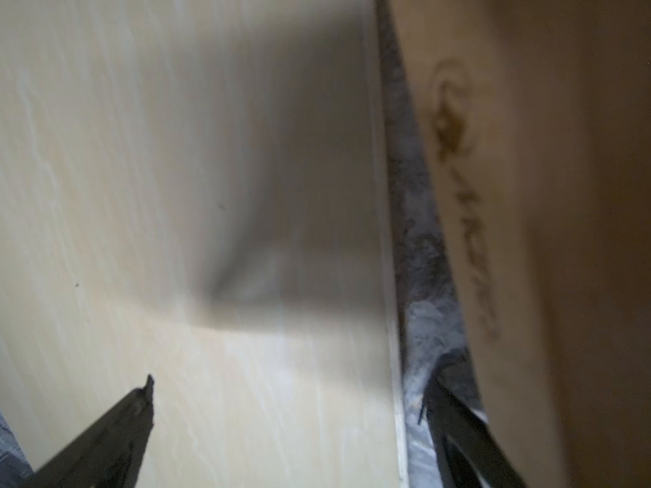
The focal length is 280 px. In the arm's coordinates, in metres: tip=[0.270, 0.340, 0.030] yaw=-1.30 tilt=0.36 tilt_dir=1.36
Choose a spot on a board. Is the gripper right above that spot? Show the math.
Board: pixel (146, 192)
Where the gripper would land: (310, 364)
Gap right in the picture ≈ -0.069 m
Gap up in the picture ≈ 0.063 m
Picture right, in the arm's axes = (cos(yaw), sin(yaw)) = (cos(-1.30), sin(-1.30)) = (0.267, -0.964)
Picture up, in the arm's axes = (-sin(yaw), cos(yaw)) = (0.964, 0.267)
Move = gap right × picture right + gap up × picture up = -0.069 × (0.267, -0.964) + 0.063 × (0.964, 0.267) = (0.042, 0.083) m
New position = tip + move = (0.270, 0.340) + (0.042, 0.083) = (0.312, 0.423) m
Distance to move = √(0.042² + 0.083²) = 0.093 m
Lined up (within 0.02 m)? 0.093 ≥ 0.02, so no
